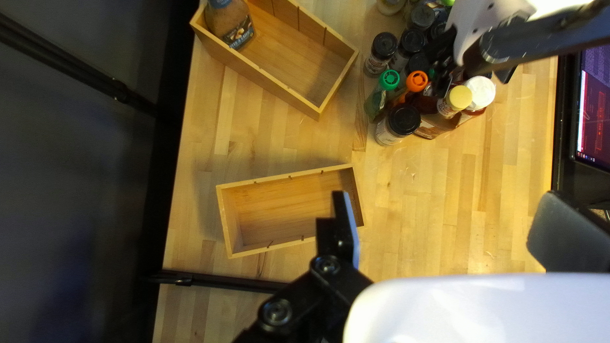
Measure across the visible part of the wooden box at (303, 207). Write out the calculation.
Physical size ≈ 26.2 cm
Edge pixels: (221, 222), (358, 198)
Size in the image = √((358 - 221)² + (222 - 198)²) = 139 px
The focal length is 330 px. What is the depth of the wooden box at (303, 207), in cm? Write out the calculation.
Distance = focal length × physical size / size in the image = 330 × 26.2 / 139 = 62.2 cm
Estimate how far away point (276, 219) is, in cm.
66.9
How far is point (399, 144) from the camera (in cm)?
68.6
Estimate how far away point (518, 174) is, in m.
0.68
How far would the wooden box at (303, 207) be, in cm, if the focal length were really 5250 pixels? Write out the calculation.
Distance = focal length × physical size / size in the image = 5250 × 26.2 / 139 = 989.6 cm
